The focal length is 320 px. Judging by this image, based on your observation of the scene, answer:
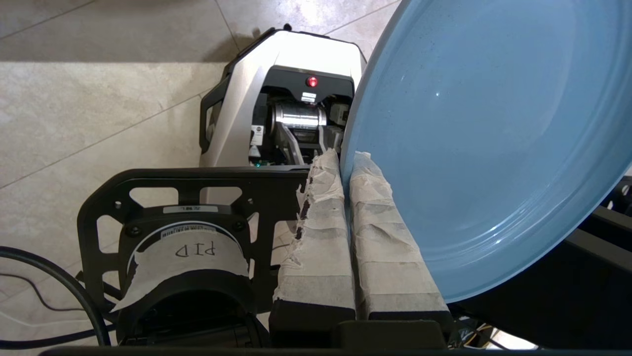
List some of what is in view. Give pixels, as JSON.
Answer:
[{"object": "plate", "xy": [493, 138]}]

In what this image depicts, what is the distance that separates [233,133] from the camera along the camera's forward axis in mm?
866

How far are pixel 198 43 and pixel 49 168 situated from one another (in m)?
0.599

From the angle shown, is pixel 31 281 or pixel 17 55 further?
pixel 31 281

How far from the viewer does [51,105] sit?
2.984ft

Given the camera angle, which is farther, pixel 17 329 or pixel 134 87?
pixel 17 329

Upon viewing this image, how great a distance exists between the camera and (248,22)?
0.993m

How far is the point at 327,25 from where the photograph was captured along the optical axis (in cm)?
108.0

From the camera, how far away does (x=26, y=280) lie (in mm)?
1110

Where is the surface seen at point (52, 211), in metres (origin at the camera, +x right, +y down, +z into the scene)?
(-0.862, 0.091, 1.033)

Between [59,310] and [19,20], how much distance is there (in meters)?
1.003

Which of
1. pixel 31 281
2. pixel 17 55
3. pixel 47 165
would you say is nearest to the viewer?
pixel 17 55

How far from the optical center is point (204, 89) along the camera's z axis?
3.385 feet

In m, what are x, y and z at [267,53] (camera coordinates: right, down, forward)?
(-0.126, -0.330, 0.811)

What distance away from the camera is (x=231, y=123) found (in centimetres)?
85.4

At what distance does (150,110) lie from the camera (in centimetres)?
100.5

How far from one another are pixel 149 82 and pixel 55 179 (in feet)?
1.404

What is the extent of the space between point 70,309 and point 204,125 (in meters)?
0.944
